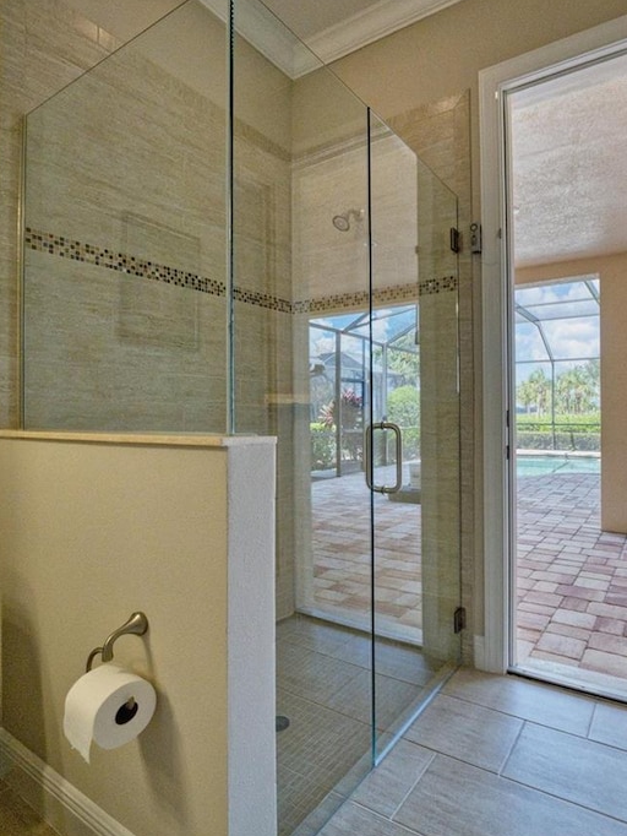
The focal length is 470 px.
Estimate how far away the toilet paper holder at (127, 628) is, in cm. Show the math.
Edges: (86, 672), (146, 617)
Actual span ≈ 17.4 cm
Span in pixels = √((146 - 86)² + (672 - 617)²) = 81 px
Distance from the camera = focal length × actual span / span in pixels = 470 × 17.4 / 81 = 101.0 cm
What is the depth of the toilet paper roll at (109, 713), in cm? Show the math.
Edges: (109, 663), (109, 751)
Actual span ≈ 17.3 cm
Span in pixels = 751 - 663 = 88 px
Distance from the camera = focal length × actual span / span in pixels = 470 × 17.3 / 88 = 92.4 cm
